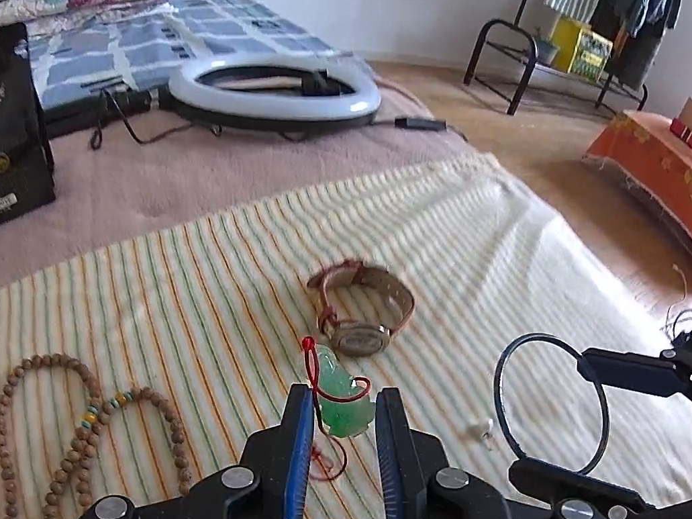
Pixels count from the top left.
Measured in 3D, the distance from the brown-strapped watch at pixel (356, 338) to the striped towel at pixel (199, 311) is 9.3 cm.
